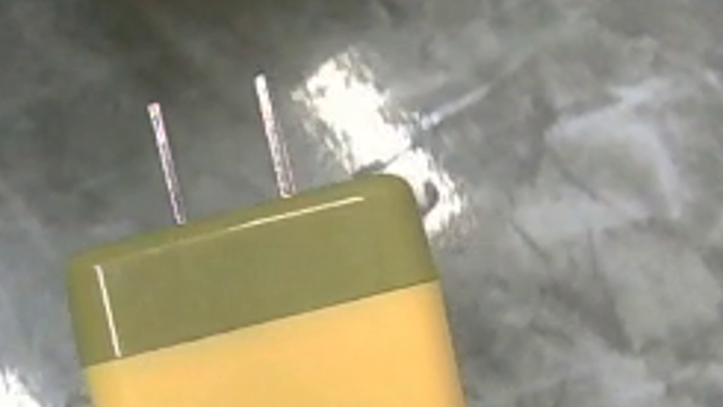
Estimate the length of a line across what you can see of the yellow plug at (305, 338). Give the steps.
Physical size ≈ 4.1 cm
Opposite edges: (89, 386), (443, 308)
Size in pixels = √((443 - 89)² + (386 - 308)²) = 362 px
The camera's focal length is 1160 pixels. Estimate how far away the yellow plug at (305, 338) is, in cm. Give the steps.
Depth = focal length × physical size / size in pixels = 1160 × 4.1 / 362 = 13.1 cm
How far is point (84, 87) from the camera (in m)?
0.201
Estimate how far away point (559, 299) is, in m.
0.193
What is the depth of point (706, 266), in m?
0.192
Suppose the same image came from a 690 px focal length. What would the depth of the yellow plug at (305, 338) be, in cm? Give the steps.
Depth = focal length × physical size / size in pixels = 690 × 4.1 / 362 = 7.8 cm
